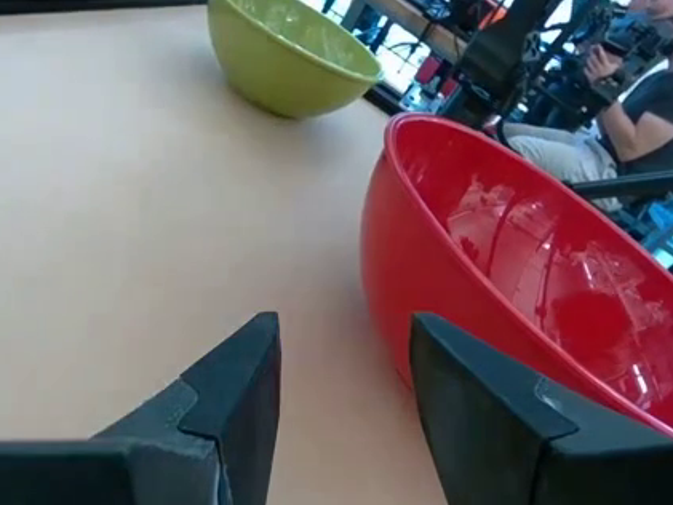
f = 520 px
1. Range to the table @ [85, 227]? Measure in cm. Reply in plain English.
The camera sees the table @ [85, 227] at a depth of 28.1 cm.
2. Is the spot at [109, 167] less than 60 cm out from the lens?
Yes.
3. Give the 3D distance separating the spot at [144, 218] and the table @ [85, 227]. Measure in cm. Reply in plain English.
Measured in 3D, the distance from the spot at [144, 218] to the table @ [85, 227] is 4.1 cm.
4. So how far away from us is the spot at [582, 361] in this picture? Measure in cm. Reply in plain English.
The spot at [582, 361] lies at roughly 38.0 cm from the camera.
